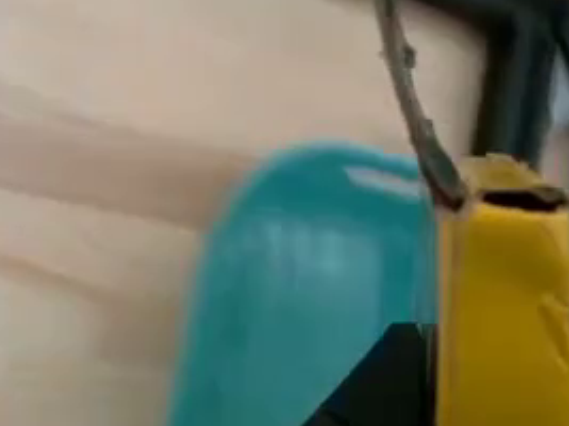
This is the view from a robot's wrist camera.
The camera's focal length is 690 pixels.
> Less than 13 centimeters from the camera: is that where point (489, 329) is?
yes
> Between point (216, 375) and point (190, 211), how far is it? In centimeters, please.
5.2 centimeters
> Quick sanity check: point (111, 22) more than 10 centimeters out from the camera?
yes
> How far is point (69, 82) located from point (348, 241)? In centimeters, please.
9.8 centimeters
> What is the distance between point (111, 22) and point (489, 329), measured point to point? In centimeters, please.
18.4 centimeters
